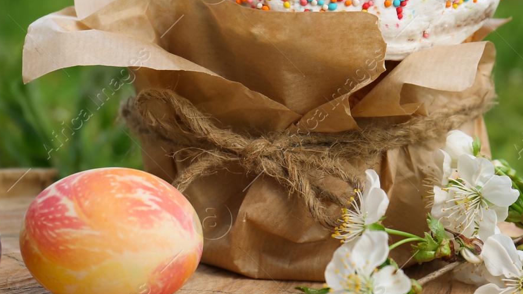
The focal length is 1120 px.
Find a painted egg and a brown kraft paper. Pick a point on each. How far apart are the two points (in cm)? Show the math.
Painted egg: pixel (112, 240), depth ≈ 35.2 cm
Brown kraft paper: pixel (260, 94), depth ≈ 38.5 cm
Offset in the image plane ≈ 6.4 cm
Depth offset = 38.5 - 35.2 = 3.3 cm
Total distance = √(offset in the image plane² + depth offset²) = √(6.4² + 3.3²) = 7.2 cm
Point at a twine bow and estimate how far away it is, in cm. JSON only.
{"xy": [278, 147], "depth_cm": 38.8}
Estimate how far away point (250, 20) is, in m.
0.372
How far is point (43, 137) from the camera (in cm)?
55.2
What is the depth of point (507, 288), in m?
0.360
